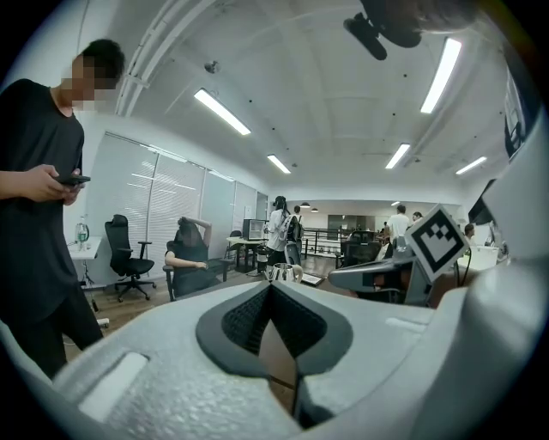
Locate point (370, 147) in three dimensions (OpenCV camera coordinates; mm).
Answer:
(3167, -2326, 3305)

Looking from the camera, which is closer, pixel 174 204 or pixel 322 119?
pixel 174 204

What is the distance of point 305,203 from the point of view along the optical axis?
5.12m

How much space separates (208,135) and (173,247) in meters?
2.90

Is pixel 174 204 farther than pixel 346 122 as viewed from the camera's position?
No

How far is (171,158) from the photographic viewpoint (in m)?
2.06

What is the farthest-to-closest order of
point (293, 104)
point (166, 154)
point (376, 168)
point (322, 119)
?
1. point (376, 168)
2. point (322, 119)
3. point (293, 104)
4. point (166, 154)

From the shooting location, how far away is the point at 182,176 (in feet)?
7.64

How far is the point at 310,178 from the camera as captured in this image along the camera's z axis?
482.8cm

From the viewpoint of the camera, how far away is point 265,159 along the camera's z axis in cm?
464.1

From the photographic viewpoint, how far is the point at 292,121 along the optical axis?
9.615 ft

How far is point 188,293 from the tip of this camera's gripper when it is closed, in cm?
110.1

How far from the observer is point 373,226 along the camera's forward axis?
13.437ft

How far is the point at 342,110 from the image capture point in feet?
7.59

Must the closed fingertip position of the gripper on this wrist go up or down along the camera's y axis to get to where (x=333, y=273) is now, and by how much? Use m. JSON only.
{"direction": "down", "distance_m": 0.030}

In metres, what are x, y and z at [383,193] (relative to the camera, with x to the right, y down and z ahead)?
(3.776, -0.860, 3.605)

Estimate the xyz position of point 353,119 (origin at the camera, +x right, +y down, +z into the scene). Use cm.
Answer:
(205.2, -252.7, 247.0)

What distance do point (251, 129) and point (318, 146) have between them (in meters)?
2.25

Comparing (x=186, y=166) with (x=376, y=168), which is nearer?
(x=186, y=166)

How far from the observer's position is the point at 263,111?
261.2cm

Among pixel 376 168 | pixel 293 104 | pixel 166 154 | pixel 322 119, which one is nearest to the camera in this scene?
pixel 166 154

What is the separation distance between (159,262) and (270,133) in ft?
13.72

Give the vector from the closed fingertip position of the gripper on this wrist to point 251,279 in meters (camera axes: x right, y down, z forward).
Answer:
(-0.152, 0.366, 0.727)

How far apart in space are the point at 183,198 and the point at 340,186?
4.80m

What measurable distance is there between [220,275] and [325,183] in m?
4.51

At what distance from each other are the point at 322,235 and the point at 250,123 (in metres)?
4.51

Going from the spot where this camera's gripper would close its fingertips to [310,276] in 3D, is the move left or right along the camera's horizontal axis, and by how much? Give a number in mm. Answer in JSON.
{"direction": "right", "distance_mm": 278}
